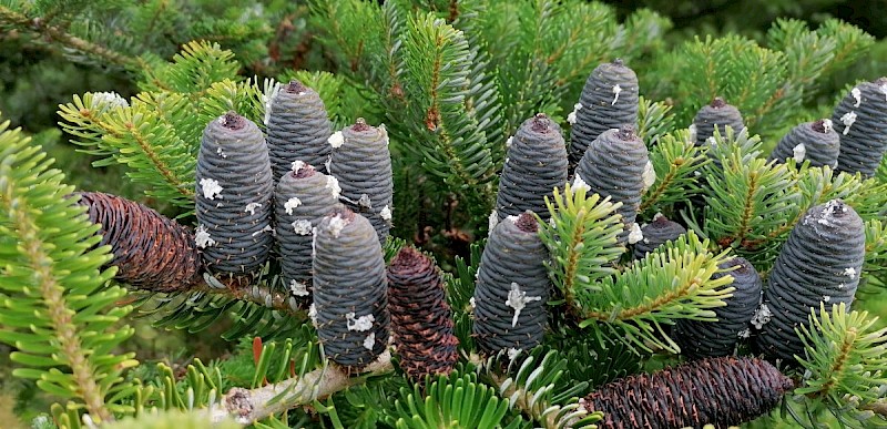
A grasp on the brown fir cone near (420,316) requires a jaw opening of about 2.3 cm.
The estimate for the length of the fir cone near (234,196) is 6.5 cm.
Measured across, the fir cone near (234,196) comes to 3.0 cm.
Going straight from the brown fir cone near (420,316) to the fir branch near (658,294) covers 9.1 cm.
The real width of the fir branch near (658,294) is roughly 3.7 cm.
